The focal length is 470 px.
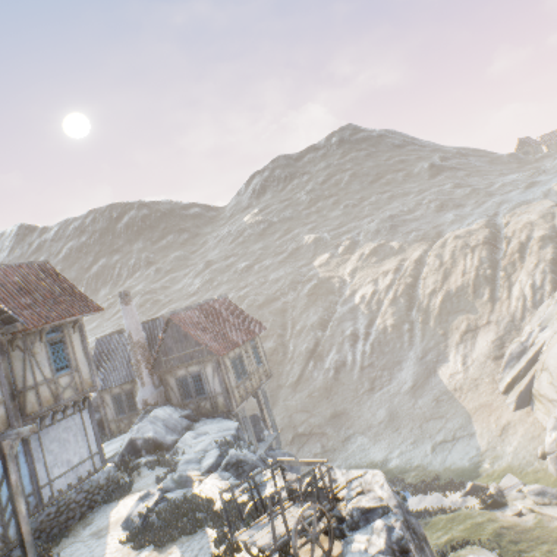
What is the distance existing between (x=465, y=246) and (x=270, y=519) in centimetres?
5348

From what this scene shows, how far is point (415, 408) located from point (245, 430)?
19.1 metres

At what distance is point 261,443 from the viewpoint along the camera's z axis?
30.0m

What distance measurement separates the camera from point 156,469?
21.0 meters

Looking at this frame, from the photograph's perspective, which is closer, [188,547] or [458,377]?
[188,547]

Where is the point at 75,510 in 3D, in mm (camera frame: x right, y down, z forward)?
(-7320, 8160, 18138)

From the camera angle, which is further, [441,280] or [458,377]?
[441,280]

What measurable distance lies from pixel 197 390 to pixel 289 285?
47.1m

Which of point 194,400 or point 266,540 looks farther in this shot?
point 194,400

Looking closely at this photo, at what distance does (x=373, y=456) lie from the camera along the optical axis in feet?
128

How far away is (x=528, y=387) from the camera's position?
35995 mm

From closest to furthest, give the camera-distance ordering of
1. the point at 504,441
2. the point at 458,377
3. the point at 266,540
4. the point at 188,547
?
1. the point at 266,540
2. the point at 188,547
3. the point at 504,441
4. the point at 458,377

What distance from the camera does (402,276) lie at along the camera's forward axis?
6068cm

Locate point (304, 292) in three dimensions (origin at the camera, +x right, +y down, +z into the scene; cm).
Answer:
(368, 156, 6927)

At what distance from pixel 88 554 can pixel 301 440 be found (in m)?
30.3

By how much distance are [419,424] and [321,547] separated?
31426 mm

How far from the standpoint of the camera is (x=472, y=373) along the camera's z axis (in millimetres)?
41846

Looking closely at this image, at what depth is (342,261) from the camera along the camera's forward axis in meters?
75.4

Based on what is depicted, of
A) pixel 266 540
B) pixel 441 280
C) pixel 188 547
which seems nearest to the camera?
pixel 266 540

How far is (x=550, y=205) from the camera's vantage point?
56.4 meters

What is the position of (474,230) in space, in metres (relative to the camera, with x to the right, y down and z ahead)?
(24.98, -6.45, 60.40)

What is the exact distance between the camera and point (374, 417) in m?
43.5

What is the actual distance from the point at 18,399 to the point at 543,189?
227 ft
